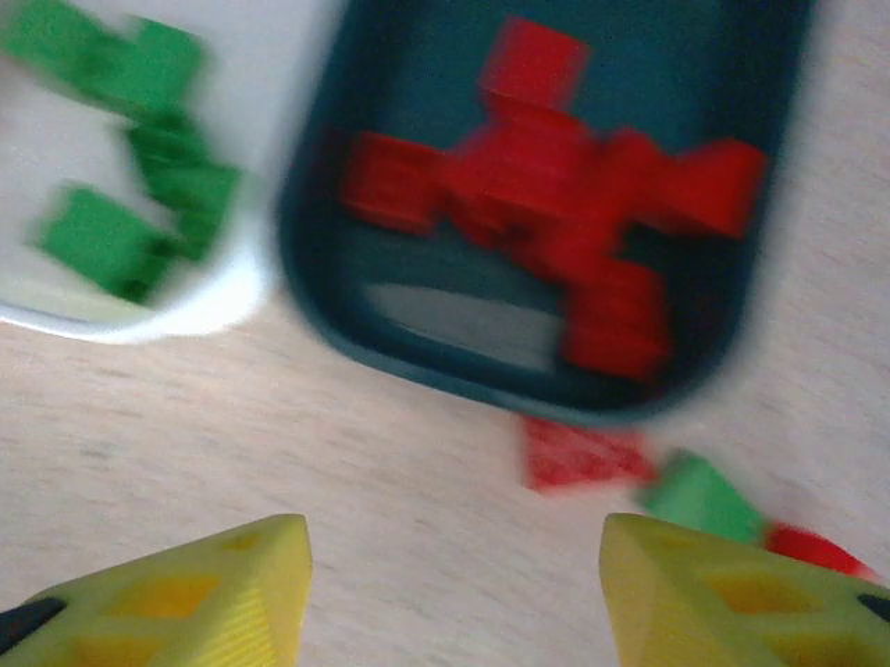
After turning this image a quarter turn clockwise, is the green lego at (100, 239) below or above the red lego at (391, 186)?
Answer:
Above
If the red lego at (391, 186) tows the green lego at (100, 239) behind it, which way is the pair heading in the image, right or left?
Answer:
Right
